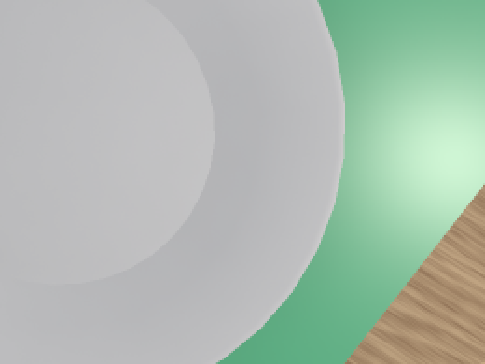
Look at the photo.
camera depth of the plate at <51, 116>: 31.8cm
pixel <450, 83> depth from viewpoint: 33.7cm
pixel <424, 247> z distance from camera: 35.3cm
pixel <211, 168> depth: 33.0cm
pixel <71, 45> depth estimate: 31.2cm
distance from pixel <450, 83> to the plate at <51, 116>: 15.9cm
